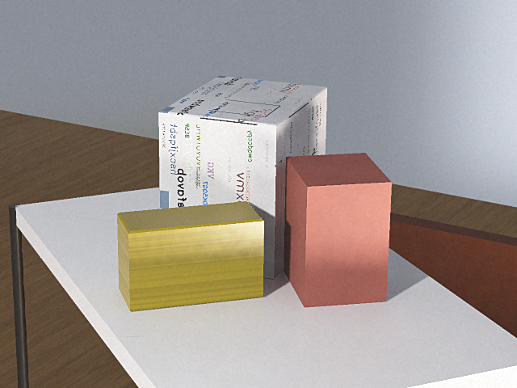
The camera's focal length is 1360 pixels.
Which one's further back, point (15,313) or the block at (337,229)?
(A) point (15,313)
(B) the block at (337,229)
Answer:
A
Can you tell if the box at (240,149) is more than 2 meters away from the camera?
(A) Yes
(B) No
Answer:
B
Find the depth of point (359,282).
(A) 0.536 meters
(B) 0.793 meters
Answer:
B
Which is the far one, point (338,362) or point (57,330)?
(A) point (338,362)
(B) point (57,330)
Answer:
B
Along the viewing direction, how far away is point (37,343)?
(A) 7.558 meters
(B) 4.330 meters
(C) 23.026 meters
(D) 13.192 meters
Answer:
B
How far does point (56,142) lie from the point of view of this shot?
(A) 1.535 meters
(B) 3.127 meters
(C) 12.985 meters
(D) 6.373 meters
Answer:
D
